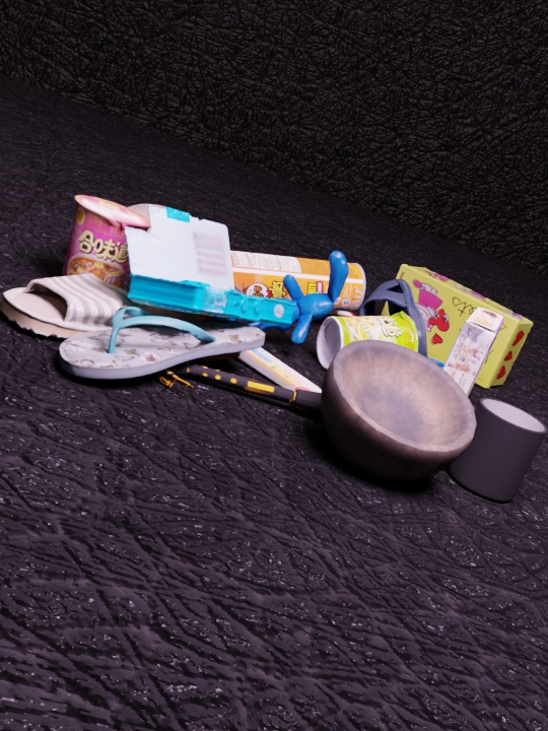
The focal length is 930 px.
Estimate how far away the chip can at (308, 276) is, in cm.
136.3
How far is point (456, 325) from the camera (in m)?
1.456
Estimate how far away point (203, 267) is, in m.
1.031
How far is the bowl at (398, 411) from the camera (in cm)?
95.8
